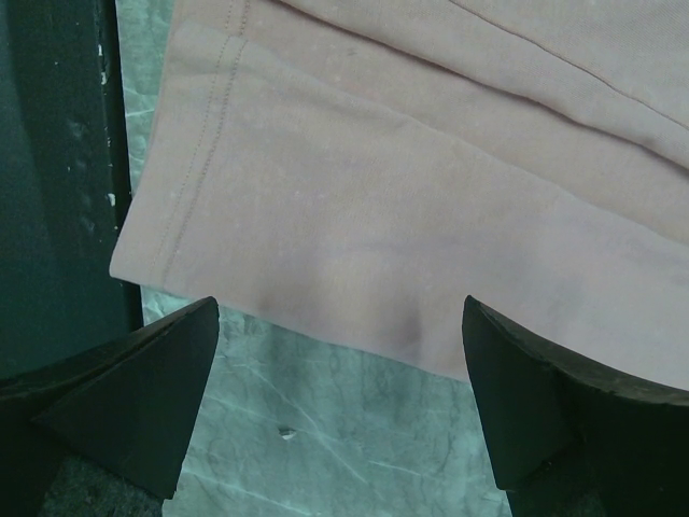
1. How far away from the viewer does the spot at (574, 267) sit, in cm?
20.7
2. Distance of the spot at (56, 246) from the lens, in cm?
19.9
3. The spot at (227, 177) is how far from the camera, in cm?
19.4
